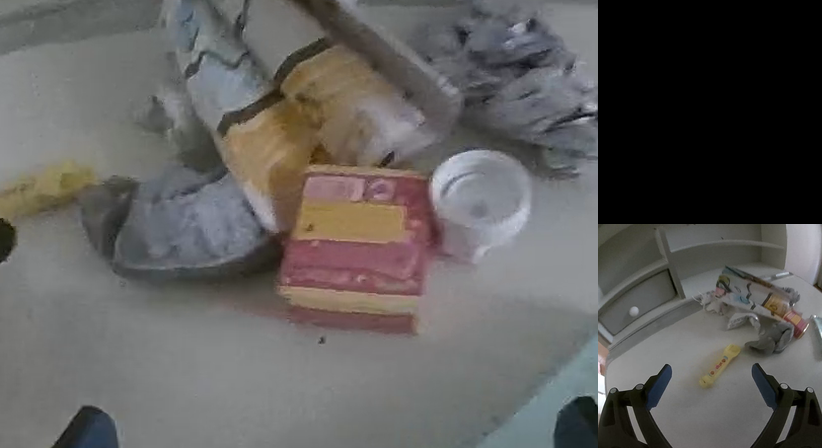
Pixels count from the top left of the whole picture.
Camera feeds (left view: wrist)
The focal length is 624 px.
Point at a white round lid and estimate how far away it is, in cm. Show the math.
Pixel: (484, 195)
Edge pixels: (473, 149), (493, 250)
Apparent span = √((493 − 473)² + (250 − 149)²) = 103 px
Real span ≈ 3.3 cm
Distance from the camera = focal length × real span / apparent span = 624 × 3.3 / 103 = 20.0 cm
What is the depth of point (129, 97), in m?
0.282
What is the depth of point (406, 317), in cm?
17.8
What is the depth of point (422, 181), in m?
0.193
